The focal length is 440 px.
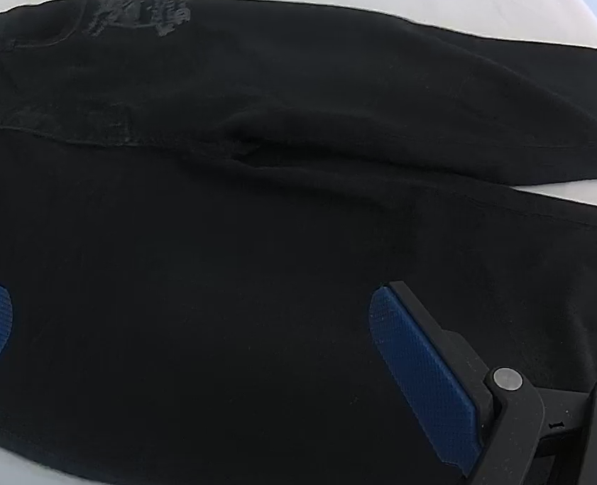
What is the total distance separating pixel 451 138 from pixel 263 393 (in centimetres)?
26.2

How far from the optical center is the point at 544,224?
1.124 ft

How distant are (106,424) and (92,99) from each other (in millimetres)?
267

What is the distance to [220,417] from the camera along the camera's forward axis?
25.0 cm

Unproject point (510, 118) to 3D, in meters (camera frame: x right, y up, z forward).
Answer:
(0.218, 0.110, 0.388)

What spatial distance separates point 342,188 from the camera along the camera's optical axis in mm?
332

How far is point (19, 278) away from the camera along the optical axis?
254mm

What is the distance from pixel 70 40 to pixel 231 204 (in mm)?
254

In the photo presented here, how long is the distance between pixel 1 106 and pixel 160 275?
0.227 m

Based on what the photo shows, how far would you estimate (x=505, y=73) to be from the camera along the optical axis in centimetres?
40.1

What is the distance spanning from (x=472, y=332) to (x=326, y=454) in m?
0.126

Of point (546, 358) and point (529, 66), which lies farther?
point (529, 66)

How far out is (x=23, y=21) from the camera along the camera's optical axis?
1.205 ft

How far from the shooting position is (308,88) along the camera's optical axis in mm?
366

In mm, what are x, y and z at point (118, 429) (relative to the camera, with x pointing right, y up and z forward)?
(-100, -117, 230)

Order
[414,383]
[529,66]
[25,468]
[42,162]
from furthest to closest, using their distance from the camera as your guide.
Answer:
[529,66], [42,162], [25,468], [414,383]

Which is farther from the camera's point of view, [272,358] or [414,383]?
[272,358]

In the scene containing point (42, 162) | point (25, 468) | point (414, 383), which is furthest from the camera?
point (42, 162)

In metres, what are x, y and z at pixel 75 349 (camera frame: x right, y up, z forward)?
(-0.135, -0.072, 0.244)

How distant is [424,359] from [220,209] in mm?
231

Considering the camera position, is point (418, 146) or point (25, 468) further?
point (418, 146)

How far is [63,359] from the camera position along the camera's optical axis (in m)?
0.240

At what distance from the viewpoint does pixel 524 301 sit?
302 millimetres
